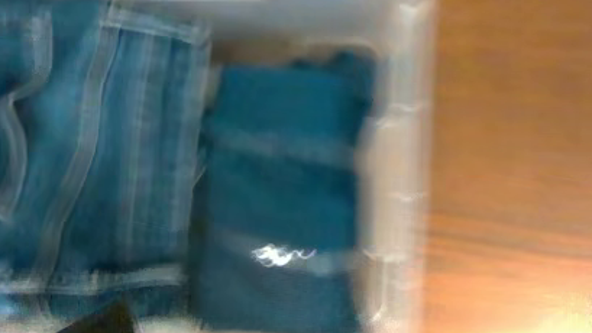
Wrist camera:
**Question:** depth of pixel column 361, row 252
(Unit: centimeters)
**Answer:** 40.0 centimeters.

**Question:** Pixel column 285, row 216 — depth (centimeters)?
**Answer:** 35.3 centimeters.

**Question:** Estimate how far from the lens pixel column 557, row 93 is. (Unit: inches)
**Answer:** 14.6 inches.

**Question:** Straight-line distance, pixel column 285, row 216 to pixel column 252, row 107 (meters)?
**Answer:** 0.086 meters.

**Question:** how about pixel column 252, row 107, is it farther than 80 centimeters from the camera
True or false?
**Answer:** False.

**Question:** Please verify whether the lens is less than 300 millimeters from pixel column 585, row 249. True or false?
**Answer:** False.

